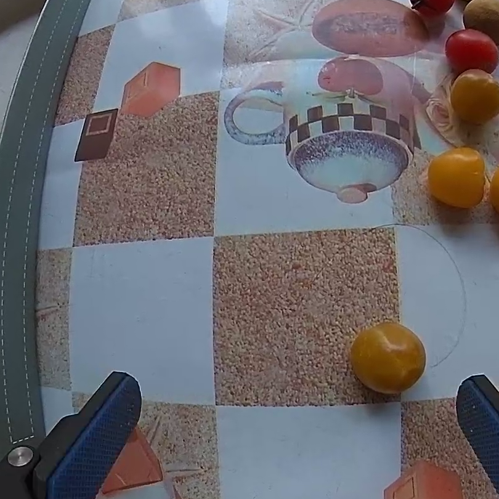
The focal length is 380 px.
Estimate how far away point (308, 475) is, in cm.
12.1
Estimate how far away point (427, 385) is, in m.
0.123
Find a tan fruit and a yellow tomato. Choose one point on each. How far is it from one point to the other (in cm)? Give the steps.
Tan fruit: at (485, 13), depth ≈ 12.1 cm
Yellow tomato: at (386, 352), depth ≈ 11.0 cm
Gap in the image plane ≈ 14.4 cm
Depth gap = 12.1 - 11.0 = 1.1 cm
Straight-line distance = √(gap in the image plane² + depth gap²) = √(14.4² + 1.1²) = 14.4 cm
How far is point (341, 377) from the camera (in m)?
0.127
